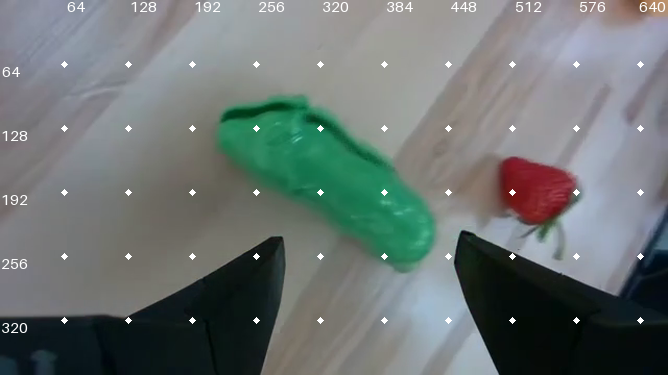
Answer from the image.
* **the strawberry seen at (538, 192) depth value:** 0.157 m
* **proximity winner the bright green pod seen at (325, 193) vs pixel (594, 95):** The bright green pod seen at (325, 193)
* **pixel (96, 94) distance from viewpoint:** 0.095 m
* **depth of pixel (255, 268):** 0.081 m
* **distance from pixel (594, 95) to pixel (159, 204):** 0.237 m
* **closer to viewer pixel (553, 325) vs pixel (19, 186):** Pixel (553, 325)
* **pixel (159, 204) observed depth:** 0.107 m
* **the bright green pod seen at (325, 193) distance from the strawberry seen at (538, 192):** 0.109 m
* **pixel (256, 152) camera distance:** 0.104 m
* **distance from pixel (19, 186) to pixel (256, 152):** 0.064 m
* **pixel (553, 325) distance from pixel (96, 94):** 0.126 m
